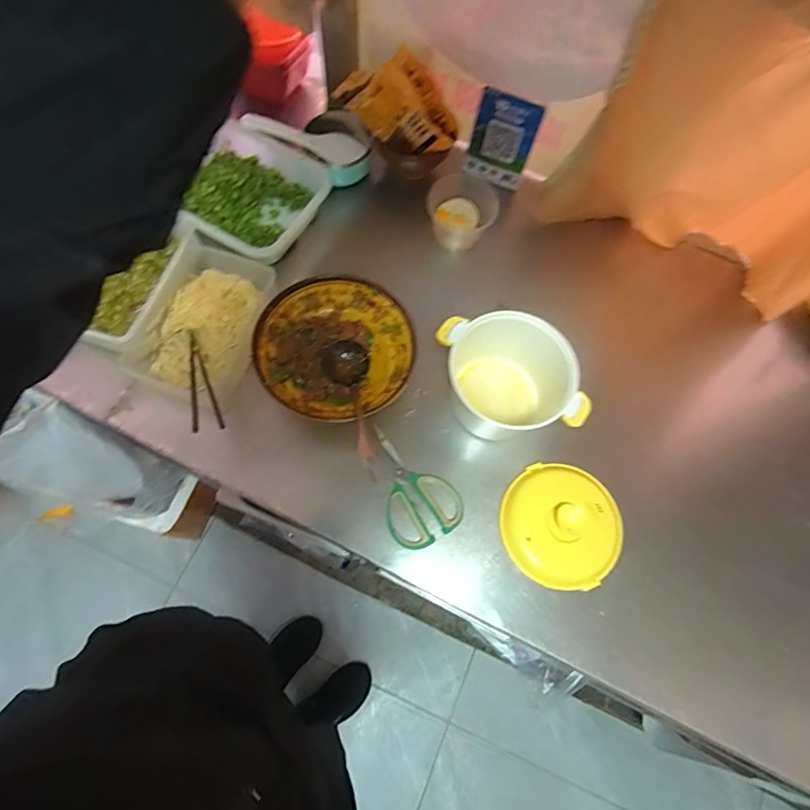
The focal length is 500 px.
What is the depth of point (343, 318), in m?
0.69
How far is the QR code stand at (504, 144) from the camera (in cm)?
87.4
